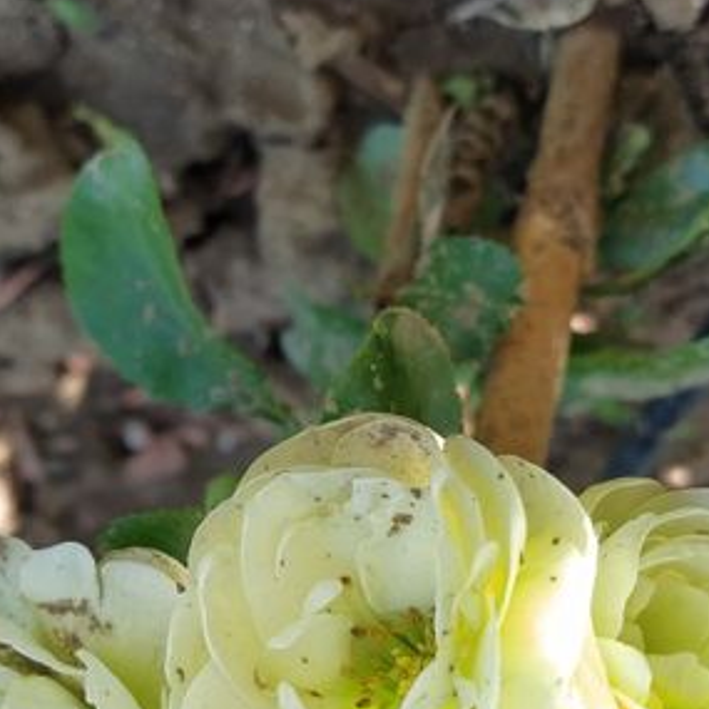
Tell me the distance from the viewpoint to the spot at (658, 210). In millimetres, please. 301 mm
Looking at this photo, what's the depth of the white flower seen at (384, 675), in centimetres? 22.9 cm
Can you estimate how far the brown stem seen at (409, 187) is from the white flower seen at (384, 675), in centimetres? 9.3 cm
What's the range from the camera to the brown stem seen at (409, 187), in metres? 0.303 m
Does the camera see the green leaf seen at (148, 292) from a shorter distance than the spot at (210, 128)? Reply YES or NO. YES
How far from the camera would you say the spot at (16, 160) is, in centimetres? 32.4 cm
